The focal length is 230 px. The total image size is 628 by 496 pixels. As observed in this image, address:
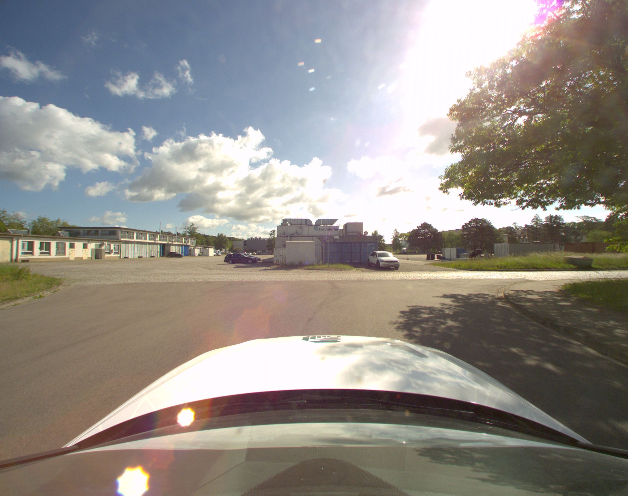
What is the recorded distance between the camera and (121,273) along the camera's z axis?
61.8ft

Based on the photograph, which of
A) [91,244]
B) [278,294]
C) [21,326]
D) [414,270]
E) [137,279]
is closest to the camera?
[21,326]

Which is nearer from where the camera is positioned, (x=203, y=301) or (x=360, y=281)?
(x=203, y=301)

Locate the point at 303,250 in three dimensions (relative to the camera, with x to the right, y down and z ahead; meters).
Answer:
(-1.58, 0.38, 25.42)

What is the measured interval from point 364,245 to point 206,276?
55.7ft

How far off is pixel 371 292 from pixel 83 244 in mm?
63276

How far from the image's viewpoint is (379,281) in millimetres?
12210

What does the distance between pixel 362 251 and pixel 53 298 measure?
2324 centimetres

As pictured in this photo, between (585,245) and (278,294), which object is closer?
(278,294)

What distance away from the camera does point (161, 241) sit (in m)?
72.5

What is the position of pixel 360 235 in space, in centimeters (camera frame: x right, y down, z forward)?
(585, -150, 3282)

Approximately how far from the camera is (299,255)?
25.4m

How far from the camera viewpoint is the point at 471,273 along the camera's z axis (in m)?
16.7

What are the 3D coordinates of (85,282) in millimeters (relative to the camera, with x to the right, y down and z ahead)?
(-13283, 2002, 13403)

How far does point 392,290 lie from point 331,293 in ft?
8.42

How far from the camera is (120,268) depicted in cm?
2324

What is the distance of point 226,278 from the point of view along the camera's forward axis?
14.1 meters

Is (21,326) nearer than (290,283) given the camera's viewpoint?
Yes

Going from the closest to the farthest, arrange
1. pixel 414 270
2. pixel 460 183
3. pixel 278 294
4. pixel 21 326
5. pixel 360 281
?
pixel 21 326 → pixel 278 294 → pixel 460 183 → pixel 360 281 → pixel 414 270

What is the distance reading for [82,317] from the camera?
5.66 m

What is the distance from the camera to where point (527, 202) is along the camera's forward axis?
8309 millimetres

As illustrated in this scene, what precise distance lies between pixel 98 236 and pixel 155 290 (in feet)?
210

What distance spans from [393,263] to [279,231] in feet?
55.2
